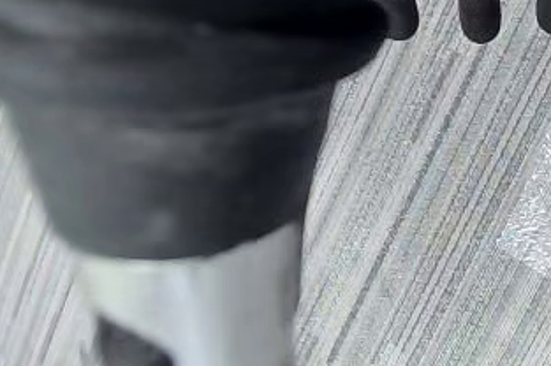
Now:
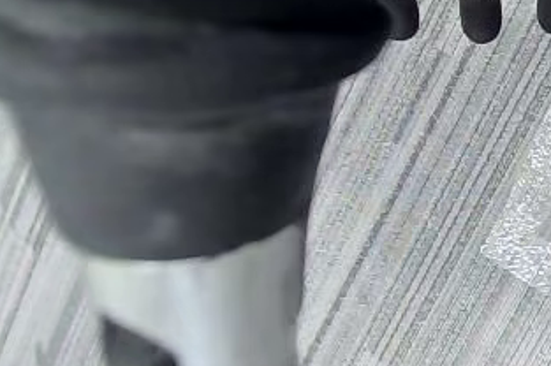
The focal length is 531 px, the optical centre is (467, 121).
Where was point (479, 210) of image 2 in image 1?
[494, 204]
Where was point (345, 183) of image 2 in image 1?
[367, 182]
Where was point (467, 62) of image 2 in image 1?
[480, 61]
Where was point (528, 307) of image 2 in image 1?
[544, 297]
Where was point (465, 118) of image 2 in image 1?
[479, 116]
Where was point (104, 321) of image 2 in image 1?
on the gripper
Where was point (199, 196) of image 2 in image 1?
on the gripper
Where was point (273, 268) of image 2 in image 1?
on the gripper
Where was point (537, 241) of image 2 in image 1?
out of view
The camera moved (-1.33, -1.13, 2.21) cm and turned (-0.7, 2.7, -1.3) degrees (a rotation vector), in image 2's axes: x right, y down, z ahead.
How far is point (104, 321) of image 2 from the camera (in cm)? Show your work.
Same point in image 1: it moves with the camera, so can't triangulate
Estimated depth ≈ 6.2 cm
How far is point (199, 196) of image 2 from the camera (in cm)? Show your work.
Same point in image 1: it moves with the camera, so can't triangulate
Estimated depth ≈ 5.6 cm
